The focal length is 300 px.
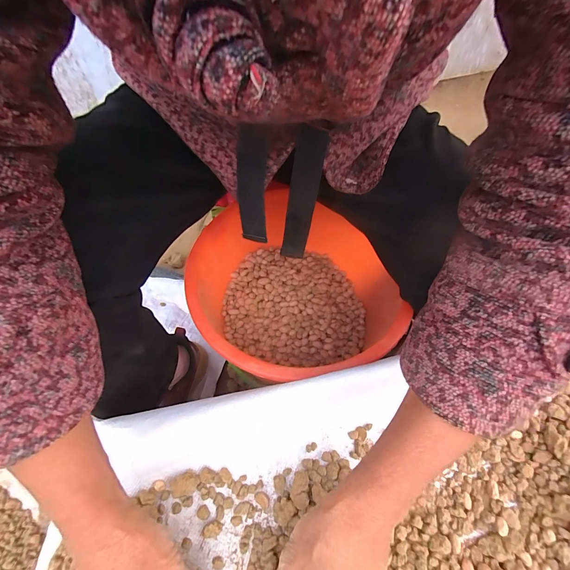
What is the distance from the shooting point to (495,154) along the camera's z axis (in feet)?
0.566

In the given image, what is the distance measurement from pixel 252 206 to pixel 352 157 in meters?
0.117

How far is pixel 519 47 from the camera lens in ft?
0.495

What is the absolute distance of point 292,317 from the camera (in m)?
0.484

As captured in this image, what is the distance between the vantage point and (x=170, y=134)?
36.1 cm

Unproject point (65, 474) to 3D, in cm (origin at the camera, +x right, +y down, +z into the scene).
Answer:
(-13.0, 11.2, 17.7)

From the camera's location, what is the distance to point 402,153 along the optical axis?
321mm

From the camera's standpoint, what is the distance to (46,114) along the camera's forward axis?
0.150m

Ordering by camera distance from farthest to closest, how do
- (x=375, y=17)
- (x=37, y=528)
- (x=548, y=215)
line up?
(x=37, y=528) > (x=548, y=215) > (x=375, y=17)

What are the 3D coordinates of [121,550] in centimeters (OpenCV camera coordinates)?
(-10.3, 16.7, 18.9)

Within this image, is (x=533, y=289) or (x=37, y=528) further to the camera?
(x=37, y=528)

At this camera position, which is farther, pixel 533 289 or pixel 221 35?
pixel 533 289

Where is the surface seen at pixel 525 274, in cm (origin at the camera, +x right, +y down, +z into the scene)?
(13.1, -0.6, 16.2)

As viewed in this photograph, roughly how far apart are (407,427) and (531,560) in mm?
205

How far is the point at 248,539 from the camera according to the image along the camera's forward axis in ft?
0.873

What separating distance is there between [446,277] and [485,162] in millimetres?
73

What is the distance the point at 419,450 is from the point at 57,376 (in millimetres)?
216

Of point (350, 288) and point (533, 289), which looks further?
point (350, 288)

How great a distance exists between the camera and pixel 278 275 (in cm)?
51.4

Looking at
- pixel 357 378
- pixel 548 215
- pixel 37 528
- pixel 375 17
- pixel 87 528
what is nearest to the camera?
pixel 375 17

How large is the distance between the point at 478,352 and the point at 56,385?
0.243 metres

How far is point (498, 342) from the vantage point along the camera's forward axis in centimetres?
16.8

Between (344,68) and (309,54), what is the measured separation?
0.079ft
